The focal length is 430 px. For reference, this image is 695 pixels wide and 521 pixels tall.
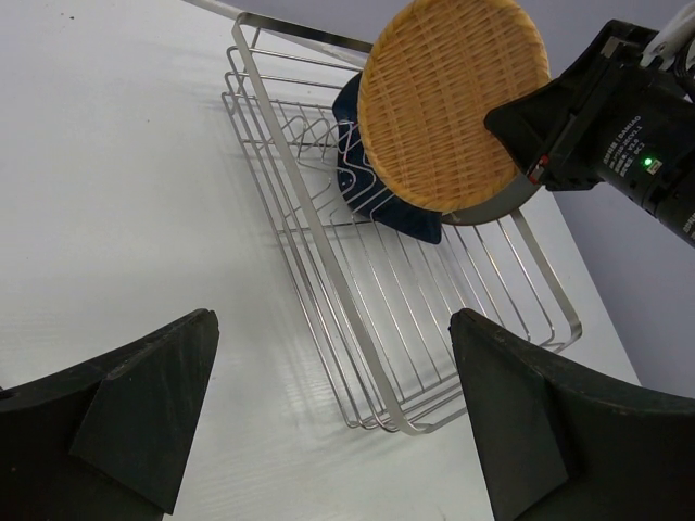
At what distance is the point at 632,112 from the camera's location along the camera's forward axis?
234 mm

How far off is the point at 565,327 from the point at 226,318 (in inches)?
21.37

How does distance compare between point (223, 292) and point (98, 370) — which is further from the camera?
point (223, 292)

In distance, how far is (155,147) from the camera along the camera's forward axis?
1.334ft

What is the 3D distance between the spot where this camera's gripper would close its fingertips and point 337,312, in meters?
0.289

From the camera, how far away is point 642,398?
0.222ft

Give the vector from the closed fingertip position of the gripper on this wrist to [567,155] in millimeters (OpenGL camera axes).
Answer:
(139, 84, -109)

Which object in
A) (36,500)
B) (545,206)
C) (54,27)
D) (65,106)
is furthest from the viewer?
(545,206)

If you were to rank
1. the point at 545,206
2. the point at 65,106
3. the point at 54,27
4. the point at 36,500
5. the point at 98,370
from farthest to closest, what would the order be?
the point at 545,206 → the point at 54,27 → the point at 65,106 → the point at 98,370 → the point at 36,500

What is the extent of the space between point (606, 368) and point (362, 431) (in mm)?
502

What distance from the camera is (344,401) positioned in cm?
39.7

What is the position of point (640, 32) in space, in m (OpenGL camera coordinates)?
(0.155, 0.126, -0.225)

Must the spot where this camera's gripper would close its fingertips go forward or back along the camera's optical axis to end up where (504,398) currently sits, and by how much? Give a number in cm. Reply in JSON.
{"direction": "back", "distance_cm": 5.0}

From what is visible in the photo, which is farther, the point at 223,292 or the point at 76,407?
the point at 223,292

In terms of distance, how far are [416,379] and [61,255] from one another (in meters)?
0.345

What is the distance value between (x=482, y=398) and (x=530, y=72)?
0.900ft

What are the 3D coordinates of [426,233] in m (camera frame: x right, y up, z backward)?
(0.079, 0.035, -0.448)

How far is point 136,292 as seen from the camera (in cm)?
33.7

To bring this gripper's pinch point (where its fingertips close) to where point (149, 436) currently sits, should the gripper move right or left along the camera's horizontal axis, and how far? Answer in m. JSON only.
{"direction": "left", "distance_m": 0.041}

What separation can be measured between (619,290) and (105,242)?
2.927 ft

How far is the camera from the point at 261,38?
0.567 meters

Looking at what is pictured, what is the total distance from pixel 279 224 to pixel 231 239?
0.192 feet

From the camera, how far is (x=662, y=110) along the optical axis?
0.741ft

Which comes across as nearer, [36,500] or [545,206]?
[36,500]

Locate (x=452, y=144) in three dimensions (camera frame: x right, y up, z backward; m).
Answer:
(0.087, 0.105, -0.365)

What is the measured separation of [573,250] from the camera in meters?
0.814

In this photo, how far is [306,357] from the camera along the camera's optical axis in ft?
1.299
